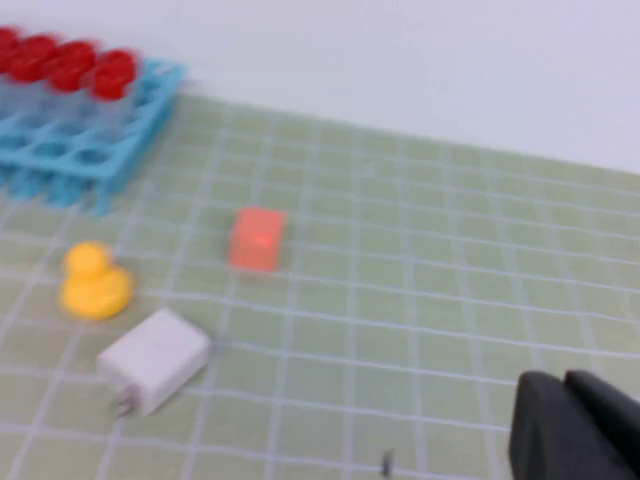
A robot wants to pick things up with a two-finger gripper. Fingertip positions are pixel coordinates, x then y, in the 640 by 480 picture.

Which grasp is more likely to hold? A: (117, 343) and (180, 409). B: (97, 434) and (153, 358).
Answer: A

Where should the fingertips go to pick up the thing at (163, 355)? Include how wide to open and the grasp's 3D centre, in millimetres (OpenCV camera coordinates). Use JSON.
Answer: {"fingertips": [[120, 325], [216, 392]], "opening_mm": 89, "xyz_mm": [-100, 77, 419]}

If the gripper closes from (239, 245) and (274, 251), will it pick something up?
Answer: No

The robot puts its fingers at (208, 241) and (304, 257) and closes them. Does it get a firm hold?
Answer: Yes

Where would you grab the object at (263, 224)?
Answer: [[221, 243], [291, 254]]

